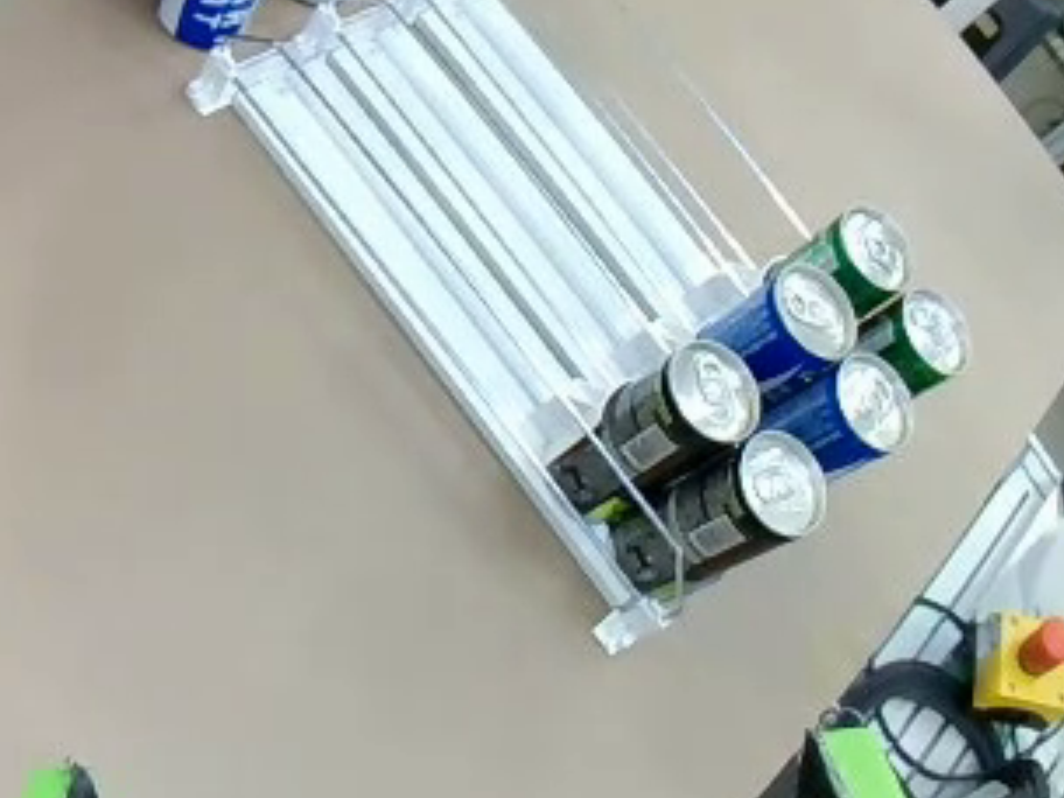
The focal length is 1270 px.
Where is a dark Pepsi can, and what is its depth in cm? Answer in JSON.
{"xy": [852, 414], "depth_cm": 57.9}
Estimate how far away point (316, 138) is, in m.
0.683
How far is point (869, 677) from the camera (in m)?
0.890
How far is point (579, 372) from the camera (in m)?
0.694
